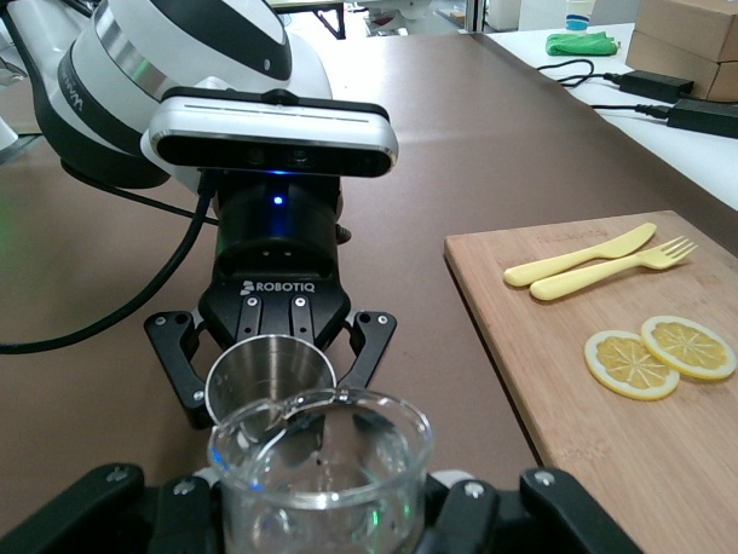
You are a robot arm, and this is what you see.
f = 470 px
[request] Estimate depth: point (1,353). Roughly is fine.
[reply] About 38 cm.
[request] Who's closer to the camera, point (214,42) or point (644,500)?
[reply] Point (644,500).
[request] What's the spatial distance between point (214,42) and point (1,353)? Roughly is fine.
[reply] About 31 cm.
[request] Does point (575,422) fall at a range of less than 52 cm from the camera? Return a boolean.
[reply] True
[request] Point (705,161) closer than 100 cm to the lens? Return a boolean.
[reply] True
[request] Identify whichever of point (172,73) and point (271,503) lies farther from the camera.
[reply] Point (172,73).
